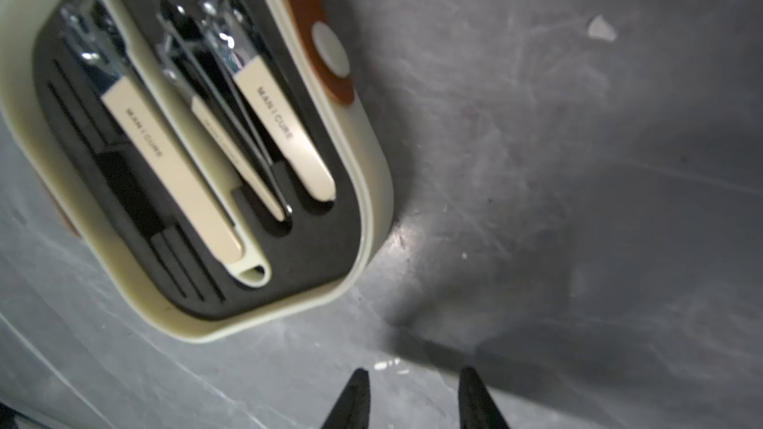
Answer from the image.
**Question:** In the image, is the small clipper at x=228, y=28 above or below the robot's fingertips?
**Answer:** In the image, the small clipper at x=228, y=28 is above the robot's fingertips.

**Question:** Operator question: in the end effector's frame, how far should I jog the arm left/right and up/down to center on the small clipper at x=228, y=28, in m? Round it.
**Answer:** Go 0.04 metres to the left and 0.10 metres up.

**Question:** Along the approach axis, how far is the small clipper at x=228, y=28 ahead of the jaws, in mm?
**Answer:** 17 millimetres from the fingertips.

